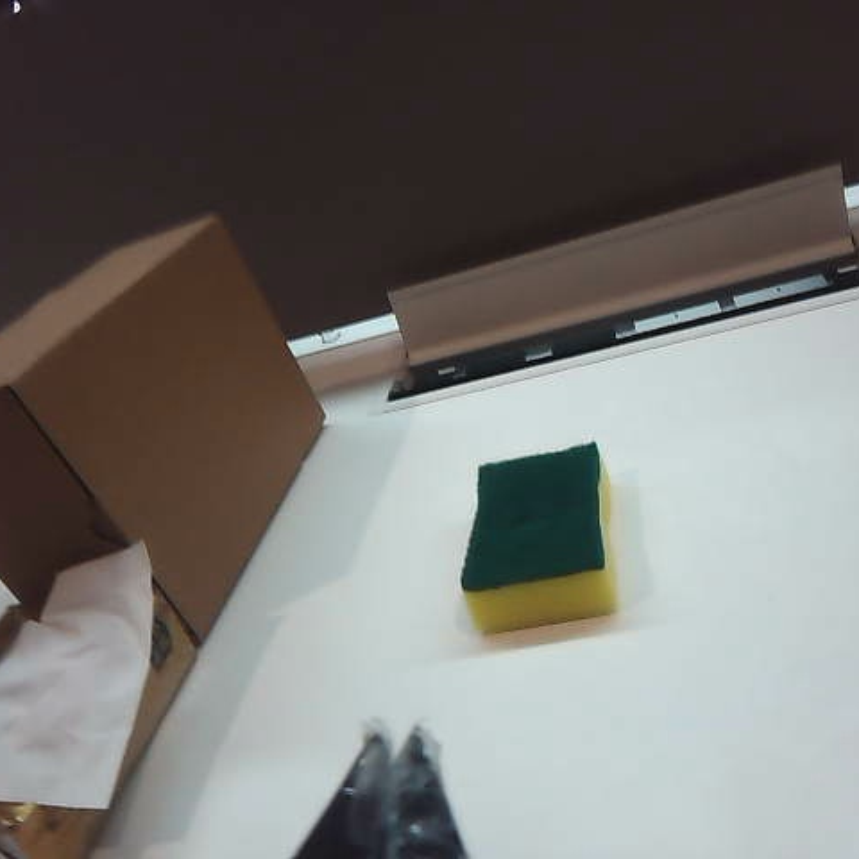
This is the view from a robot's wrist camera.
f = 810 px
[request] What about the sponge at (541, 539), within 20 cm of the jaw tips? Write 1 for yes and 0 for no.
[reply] 0
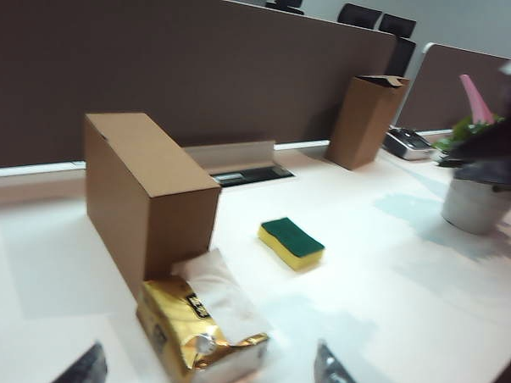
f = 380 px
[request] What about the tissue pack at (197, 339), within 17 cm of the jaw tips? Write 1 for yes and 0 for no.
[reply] 0
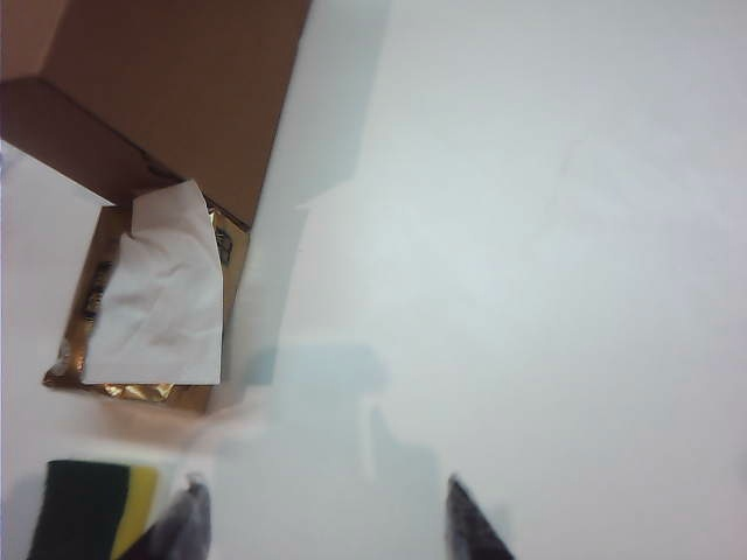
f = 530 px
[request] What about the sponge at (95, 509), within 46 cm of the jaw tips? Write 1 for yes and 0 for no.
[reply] 1
